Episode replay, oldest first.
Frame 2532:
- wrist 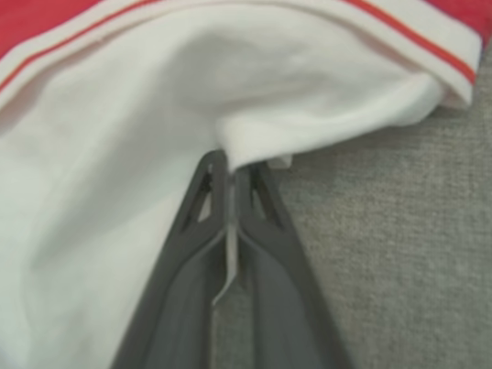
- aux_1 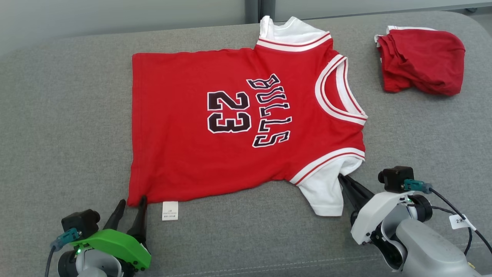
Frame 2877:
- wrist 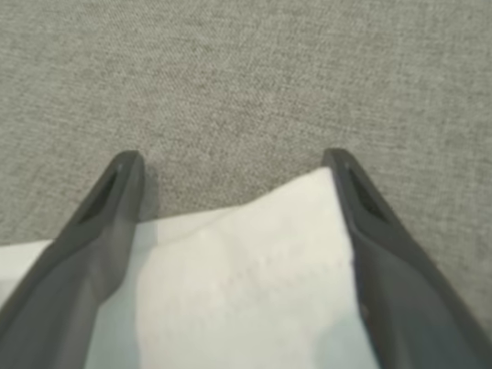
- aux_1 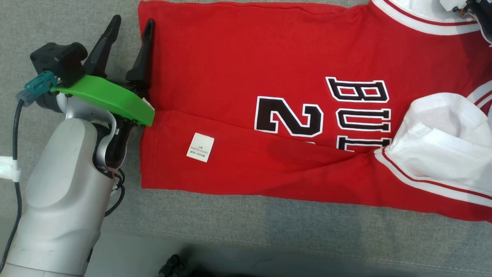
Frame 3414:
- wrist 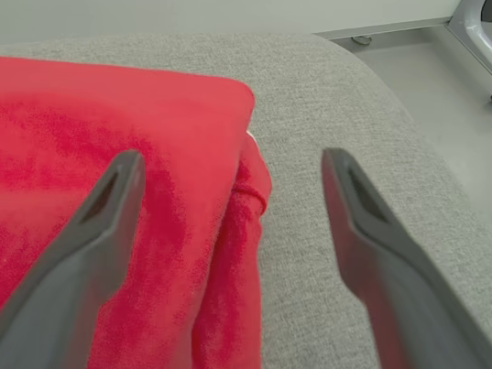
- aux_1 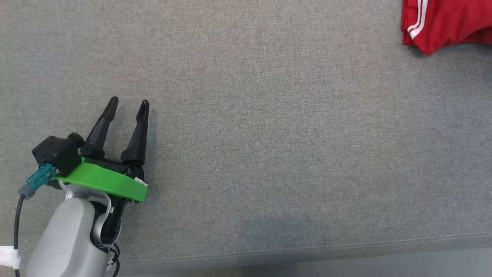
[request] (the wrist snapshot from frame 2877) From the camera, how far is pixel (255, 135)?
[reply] 9.8 cm
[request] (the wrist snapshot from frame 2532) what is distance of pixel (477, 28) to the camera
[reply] 9.9 cm
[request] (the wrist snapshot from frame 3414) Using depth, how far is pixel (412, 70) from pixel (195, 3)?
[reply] 50.7 cm
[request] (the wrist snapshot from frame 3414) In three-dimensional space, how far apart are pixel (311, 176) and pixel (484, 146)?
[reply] 74.2 cm
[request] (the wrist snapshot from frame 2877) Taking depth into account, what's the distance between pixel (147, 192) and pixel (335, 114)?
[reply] 4.4 cm
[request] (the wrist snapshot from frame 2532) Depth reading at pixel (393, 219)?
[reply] 9.7 cm
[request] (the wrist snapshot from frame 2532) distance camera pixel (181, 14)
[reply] 8.7 cm
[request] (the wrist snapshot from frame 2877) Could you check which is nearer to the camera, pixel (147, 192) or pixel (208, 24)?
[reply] pixel (147, 192)
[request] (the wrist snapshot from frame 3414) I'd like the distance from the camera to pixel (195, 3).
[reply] 59.3 cm
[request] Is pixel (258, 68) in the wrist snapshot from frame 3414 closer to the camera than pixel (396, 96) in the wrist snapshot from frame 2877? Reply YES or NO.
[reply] NO
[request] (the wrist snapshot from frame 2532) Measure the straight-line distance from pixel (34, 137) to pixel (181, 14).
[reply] 4.5 cm
